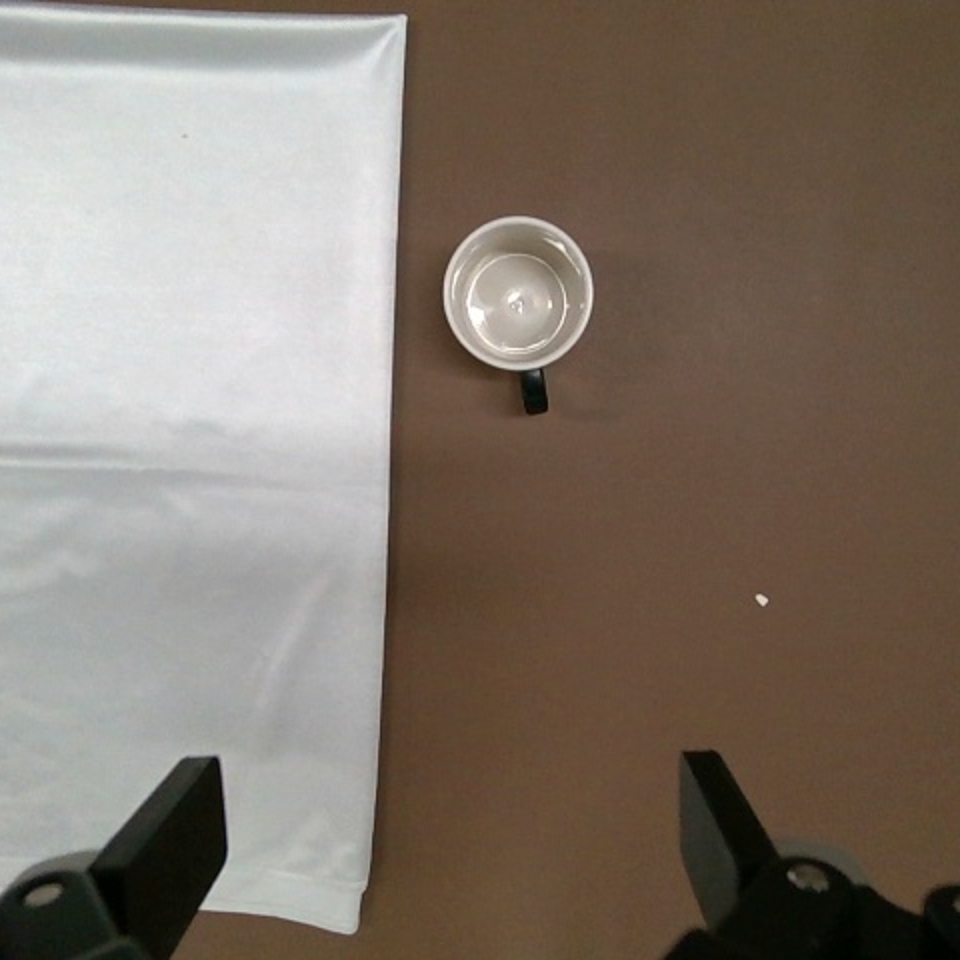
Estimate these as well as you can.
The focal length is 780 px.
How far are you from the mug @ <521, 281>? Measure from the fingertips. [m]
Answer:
Approximately 0.447 m.
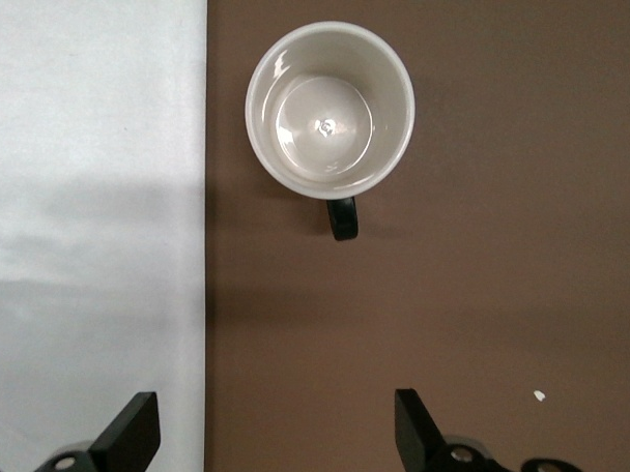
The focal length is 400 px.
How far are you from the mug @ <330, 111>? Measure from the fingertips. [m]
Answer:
Approximately 0.214 m.
